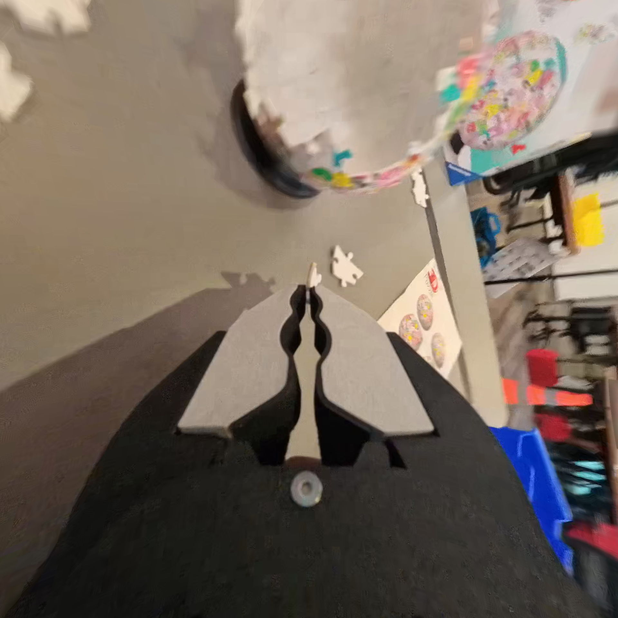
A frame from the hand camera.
Estimate the camera's range to the surface at (159, 53). Report lengths in centimetres. Leave out the unit.
14.7

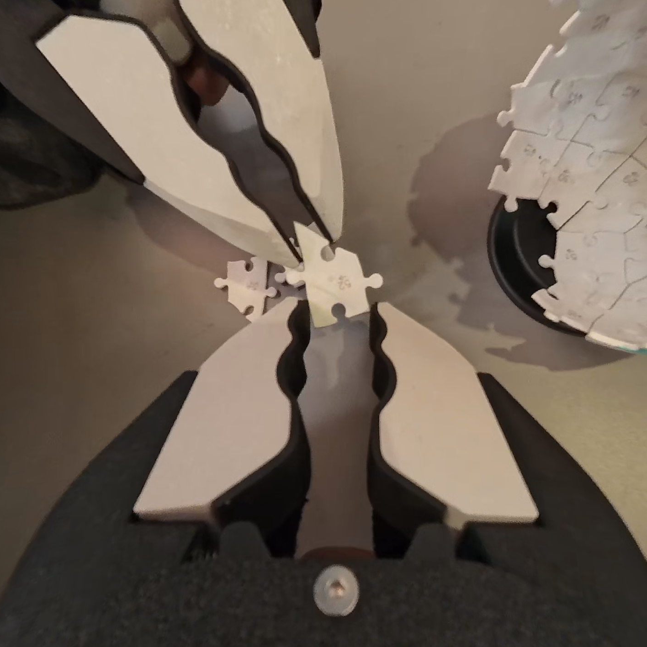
Estimate the camera's range to the surface at (243, 113). Report lengths in centimetres. Leave out the unit.
23.6

